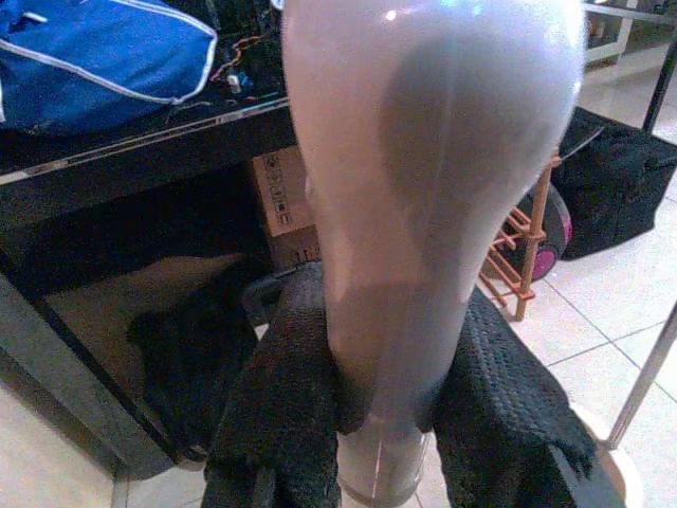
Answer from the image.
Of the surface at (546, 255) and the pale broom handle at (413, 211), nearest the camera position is the pale broom handle at (413, 211).
